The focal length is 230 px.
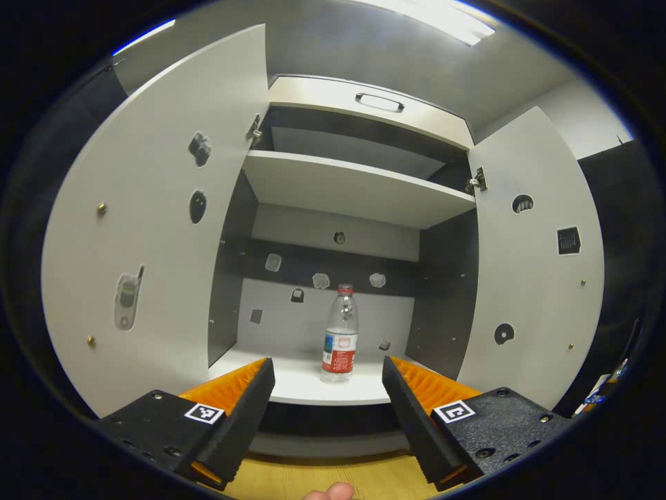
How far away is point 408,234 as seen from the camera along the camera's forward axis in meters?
0.64

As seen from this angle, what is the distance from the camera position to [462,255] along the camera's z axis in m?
0.44

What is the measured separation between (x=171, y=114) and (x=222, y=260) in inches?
11.70

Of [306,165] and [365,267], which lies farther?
[365,267]

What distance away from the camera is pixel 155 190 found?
130 mm

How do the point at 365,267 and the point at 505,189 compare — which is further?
the point at 365,267

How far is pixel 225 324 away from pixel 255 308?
13.5 centimetres

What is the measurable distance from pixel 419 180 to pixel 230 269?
428 millimetres

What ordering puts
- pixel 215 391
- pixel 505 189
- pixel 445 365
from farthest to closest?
pixel 445 365 > pixel 505 189 > pixel 215 391

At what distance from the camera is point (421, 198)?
1.436ft

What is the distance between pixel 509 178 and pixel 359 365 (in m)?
0.59

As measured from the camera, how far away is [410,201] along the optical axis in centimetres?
46.6

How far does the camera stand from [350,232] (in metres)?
0.61

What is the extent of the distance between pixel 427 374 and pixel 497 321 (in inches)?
11.50

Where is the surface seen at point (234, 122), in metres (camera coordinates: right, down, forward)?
(-0.135, -0.200, 0.237)

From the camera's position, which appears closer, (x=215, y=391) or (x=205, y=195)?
(x=215, y=391)

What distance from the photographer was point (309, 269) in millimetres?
580

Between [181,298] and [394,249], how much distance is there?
556 millimetres

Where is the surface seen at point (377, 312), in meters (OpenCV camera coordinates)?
(0.128, 0.203, 0.600)

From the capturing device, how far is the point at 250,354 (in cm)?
46.8

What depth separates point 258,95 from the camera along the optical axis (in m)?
0.28

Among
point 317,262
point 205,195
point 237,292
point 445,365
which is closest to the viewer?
point 205,195

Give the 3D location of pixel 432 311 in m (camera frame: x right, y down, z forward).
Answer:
(0.257, 0.179, 0.512)
